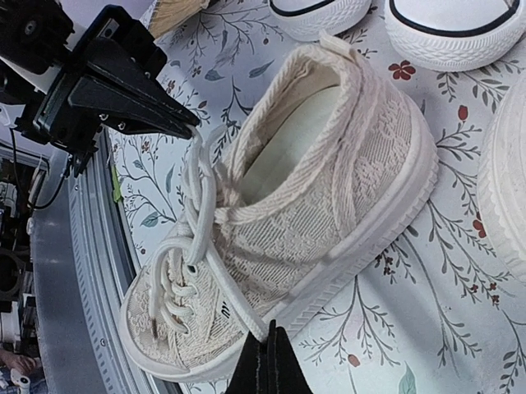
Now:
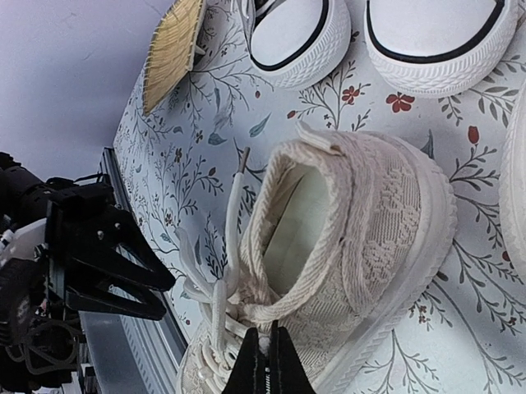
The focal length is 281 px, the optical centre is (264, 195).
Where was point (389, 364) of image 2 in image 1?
[346, 314]
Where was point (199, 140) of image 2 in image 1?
[195, 75]
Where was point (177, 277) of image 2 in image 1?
[142, 204]
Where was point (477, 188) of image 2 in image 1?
[459, 158]
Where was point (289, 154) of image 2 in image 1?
[308, 54]
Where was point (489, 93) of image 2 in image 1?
[484, 82]
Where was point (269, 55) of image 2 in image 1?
[290, 2]
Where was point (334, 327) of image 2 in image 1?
[311, 240]
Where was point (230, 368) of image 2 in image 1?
[185, 284]
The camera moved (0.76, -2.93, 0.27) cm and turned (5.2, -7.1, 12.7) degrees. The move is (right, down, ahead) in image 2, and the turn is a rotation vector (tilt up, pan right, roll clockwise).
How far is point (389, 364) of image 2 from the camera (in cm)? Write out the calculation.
In image 1: (346, 314)
Lens distortion: too large to triangulate
Depth ≈ 12.4 cm
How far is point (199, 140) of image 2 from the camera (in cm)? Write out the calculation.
In image 1: (195, 75)
Lens distortion: too large to triangulate
Depth ≈ 29.3 cm
